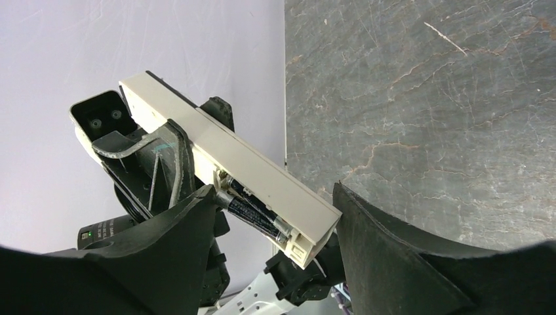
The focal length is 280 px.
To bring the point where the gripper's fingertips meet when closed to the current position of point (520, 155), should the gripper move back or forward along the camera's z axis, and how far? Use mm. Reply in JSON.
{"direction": "forward", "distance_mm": 121}

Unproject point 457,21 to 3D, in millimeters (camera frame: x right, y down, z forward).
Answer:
(197, -148, 305)

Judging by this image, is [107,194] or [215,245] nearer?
[215,245]

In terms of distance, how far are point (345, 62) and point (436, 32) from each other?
16.0 centimetres

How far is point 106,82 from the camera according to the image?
0.56 meters

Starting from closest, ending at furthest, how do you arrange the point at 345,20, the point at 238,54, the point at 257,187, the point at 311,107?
the point at 257,187 → the point at 345,20 → the point at 311,107 → the point at 238,54

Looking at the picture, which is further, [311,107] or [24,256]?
[311,107]

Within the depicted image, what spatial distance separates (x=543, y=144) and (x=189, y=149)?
306mm

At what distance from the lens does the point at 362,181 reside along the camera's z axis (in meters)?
0.47

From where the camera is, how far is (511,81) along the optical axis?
269 millimetres

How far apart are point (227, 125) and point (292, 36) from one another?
1.662 feet

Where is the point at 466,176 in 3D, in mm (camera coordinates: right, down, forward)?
(214, 21, 317)

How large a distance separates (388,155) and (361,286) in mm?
344

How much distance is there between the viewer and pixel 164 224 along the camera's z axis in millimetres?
91

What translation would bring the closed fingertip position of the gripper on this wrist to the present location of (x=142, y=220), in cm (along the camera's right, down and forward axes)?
(-11.8, 3.9, 10.2)

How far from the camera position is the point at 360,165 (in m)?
0.47

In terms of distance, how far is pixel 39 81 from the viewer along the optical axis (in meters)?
0.51

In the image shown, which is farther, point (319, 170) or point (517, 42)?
point (319, 170)

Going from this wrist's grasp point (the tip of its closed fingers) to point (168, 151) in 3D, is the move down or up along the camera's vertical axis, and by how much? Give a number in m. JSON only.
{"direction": "up", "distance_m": 0.021}

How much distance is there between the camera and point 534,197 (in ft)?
0.87

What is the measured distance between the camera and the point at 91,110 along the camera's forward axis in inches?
9.42

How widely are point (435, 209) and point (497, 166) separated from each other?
9.2 centimetres

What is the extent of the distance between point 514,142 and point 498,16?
0.406 feet

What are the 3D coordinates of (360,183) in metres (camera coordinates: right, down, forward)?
(0.140, 0.042, 0.469)

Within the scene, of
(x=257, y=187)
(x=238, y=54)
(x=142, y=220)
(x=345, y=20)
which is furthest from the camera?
(x=238, y=54)

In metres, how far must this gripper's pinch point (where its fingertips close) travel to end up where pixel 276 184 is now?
0.02

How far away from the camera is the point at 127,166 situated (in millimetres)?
202
